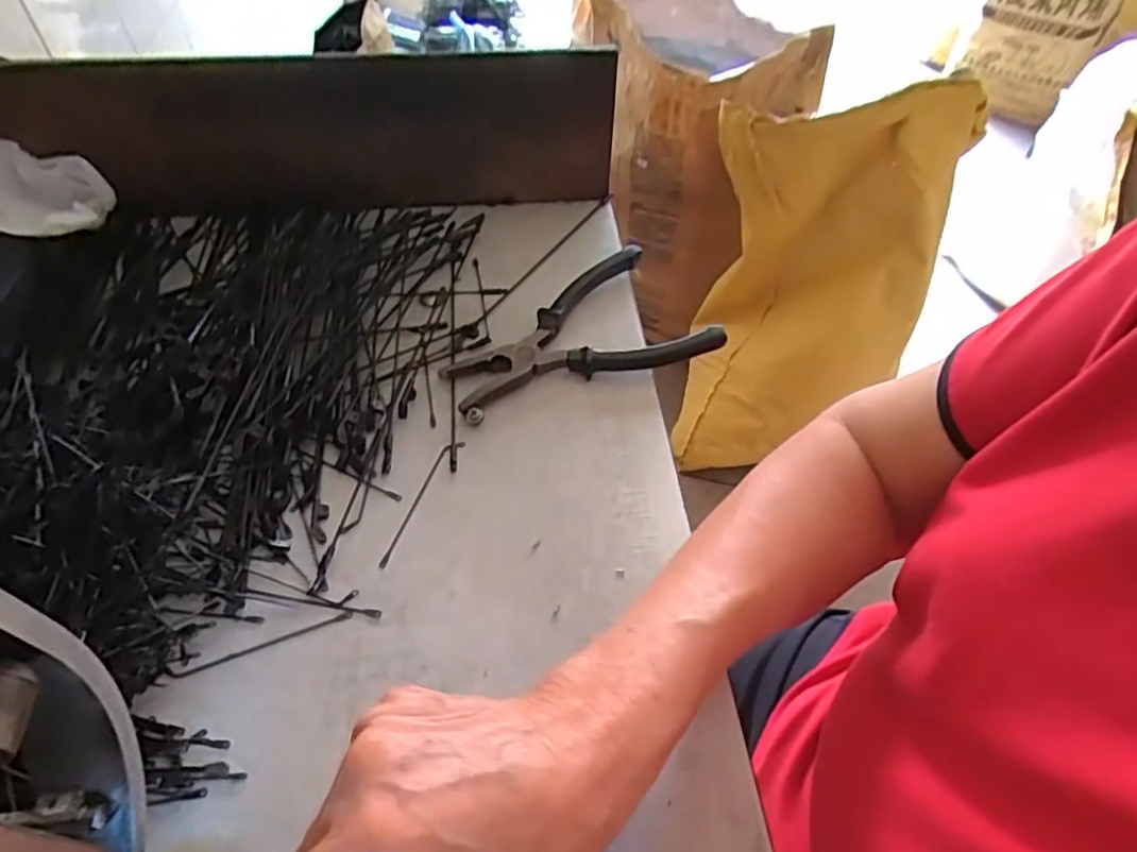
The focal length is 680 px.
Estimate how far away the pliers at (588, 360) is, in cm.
44.9
